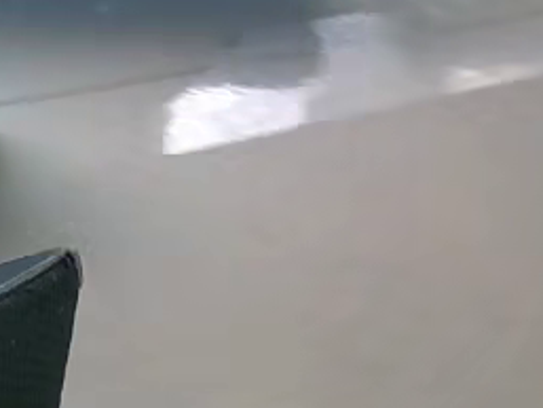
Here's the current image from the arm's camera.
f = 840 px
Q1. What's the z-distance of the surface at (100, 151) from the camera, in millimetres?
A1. 260 mm

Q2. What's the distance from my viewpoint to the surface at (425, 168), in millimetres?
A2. 272 mm

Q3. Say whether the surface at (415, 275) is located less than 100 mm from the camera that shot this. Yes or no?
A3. No

